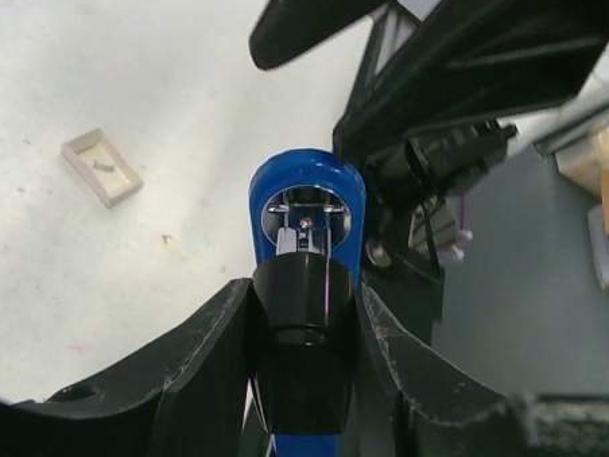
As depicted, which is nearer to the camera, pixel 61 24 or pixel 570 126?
pixel 61 24

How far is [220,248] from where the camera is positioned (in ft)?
1.385

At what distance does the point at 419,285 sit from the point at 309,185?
1.256 feet

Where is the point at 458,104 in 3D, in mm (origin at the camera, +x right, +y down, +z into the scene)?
(46, -37, 158)

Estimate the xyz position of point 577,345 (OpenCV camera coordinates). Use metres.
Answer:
(0.335, 0.144, 0.635)

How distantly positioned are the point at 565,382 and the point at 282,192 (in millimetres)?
565

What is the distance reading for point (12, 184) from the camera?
1.171ft

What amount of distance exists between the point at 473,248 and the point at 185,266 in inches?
13.62

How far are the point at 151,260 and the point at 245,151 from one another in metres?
0.141

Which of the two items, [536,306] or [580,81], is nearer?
[580,81]

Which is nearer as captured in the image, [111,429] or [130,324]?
[111,429]

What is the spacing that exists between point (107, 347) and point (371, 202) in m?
0.273

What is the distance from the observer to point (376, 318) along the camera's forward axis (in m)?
0.117

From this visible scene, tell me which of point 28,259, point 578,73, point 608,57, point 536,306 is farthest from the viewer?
point 536,306

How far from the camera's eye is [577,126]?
72.8cm

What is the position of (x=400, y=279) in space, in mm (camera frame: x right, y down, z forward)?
(93, 49, 509)

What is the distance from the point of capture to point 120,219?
388 mm

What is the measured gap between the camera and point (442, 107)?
0.506ft

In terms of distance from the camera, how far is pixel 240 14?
0.545m

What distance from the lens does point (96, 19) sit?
447mm

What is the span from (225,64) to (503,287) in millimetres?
388

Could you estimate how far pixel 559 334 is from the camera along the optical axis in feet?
2.049

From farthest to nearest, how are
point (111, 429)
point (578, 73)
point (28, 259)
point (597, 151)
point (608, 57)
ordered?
1. point (597, 151)
2. point (608, 57)
3. point (28, 259)
4. point (578, 73)
5. point (111, 429)
